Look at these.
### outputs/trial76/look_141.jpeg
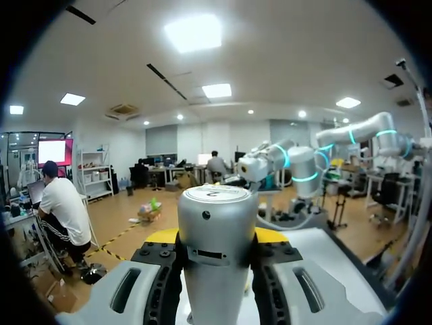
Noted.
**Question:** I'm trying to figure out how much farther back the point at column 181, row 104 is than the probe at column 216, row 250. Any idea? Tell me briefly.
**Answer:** Around 3.57 m deeper.

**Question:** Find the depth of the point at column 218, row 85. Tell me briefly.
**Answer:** 2.69 m or so.

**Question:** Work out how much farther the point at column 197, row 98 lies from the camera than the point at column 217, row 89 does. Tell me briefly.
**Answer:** Estimated 0.44 m.

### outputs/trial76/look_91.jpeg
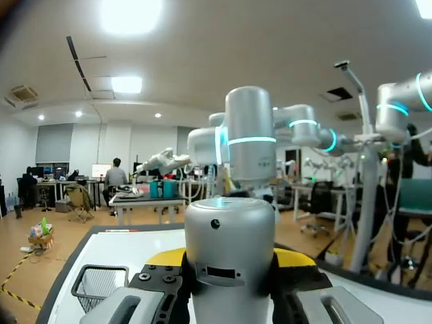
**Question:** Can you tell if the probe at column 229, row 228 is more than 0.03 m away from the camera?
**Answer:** Yes.

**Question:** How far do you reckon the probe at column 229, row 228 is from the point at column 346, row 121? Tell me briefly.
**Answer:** Roughly 5.37 m in a straight line.

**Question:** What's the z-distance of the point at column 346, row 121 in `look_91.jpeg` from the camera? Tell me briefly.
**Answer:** I'd estimate 3.78 m.

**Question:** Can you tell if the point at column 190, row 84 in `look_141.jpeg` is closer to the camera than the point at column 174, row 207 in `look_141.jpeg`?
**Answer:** Yes.

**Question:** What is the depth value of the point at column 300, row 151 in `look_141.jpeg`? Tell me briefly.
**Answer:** Maybe 0.43 m.

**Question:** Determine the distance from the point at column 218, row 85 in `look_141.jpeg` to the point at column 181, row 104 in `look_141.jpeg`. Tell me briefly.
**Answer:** Close to 1.40 m.

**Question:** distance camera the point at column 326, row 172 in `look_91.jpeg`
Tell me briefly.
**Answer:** 3.33 m, roughly.

